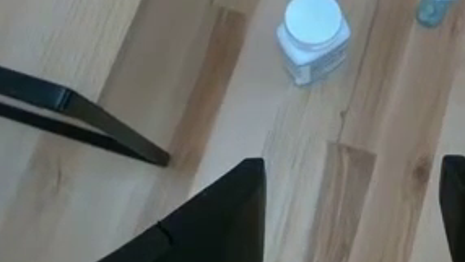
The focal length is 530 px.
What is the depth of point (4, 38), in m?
0.29
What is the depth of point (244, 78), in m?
0.44
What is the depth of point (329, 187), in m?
0.41
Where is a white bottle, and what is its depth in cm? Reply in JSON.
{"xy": [316, 28], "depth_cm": 36.0}
